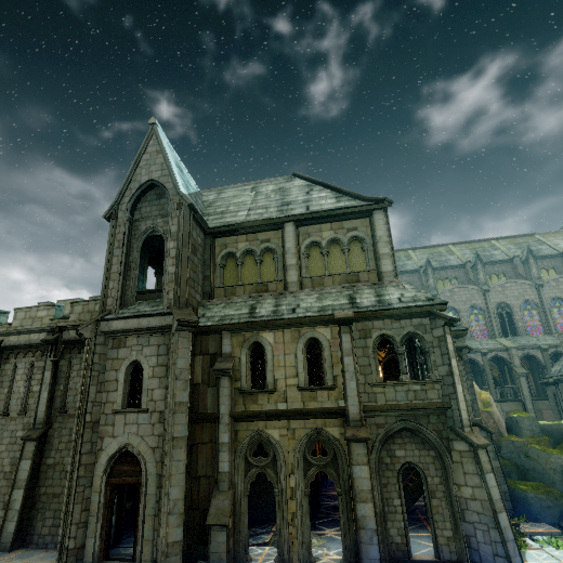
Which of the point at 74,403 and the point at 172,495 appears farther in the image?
the point at 74,403

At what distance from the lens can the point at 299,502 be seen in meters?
11.6

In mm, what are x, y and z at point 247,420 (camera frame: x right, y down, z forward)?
(-1325, 5342, 12906)

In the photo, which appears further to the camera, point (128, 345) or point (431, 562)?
point (128, 345)

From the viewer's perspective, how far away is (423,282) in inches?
1916

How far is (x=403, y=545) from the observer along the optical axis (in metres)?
10.9

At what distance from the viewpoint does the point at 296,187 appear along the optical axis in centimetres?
2125

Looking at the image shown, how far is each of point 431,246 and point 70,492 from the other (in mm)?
55634

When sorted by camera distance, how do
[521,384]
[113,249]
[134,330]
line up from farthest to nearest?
[521,384] → [113,249] → [134,330]

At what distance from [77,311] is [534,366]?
45.9 metres

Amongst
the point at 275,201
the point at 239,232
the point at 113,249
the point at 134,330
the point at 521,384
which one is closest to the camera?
the point at 134,330

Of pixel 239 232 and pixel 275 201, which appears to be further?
pixel 275 201

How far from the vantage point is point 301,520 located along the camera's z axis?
11.4m

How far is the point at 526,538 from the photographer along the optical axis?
12.7 metres

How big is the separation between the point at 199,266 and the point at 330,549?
42.1 feet

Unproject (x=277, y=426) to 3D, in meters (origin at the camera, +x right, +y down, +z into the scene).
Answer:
(-0.16, 5.44, 12.68)

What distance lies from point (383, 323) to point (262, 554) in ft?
31.4

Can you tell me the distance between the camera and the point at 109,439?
12658 mm

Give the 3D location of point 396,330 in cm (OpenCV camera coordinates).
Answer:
(437, 191, 1325)

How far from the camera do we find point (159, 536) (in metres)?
11.0

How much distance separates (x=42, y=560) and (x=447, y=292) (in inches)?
1793

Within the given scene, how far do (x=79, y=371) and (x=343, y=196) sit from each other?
52.3 feet

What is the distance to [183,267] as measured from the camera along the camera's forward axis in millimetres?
14868
